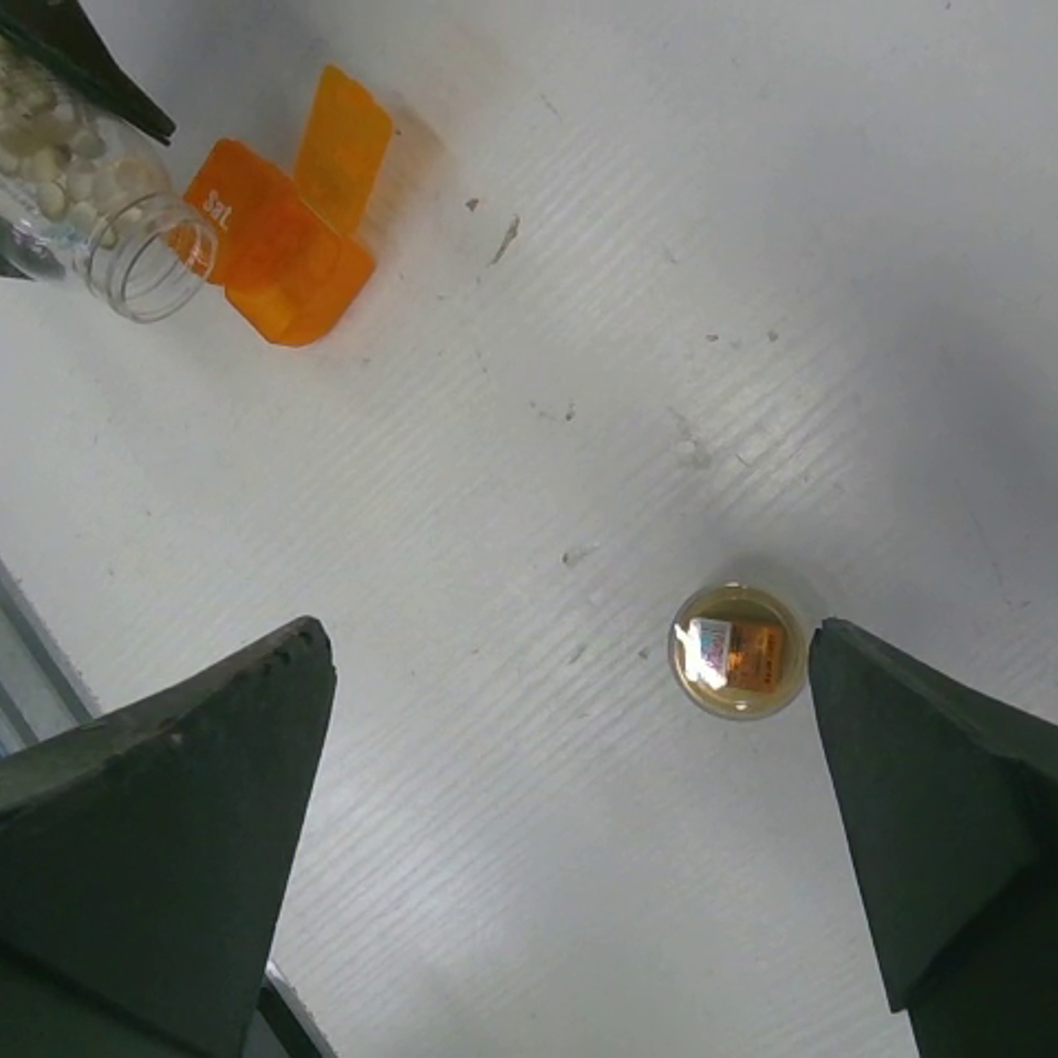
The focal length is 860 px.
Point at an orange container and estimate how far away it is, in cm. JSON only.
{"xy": [292, 258], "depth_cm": 26.0}
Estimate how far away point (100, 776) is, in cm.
8.0
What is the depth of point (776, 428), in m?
0.24
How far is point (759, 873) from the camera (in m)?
0.25
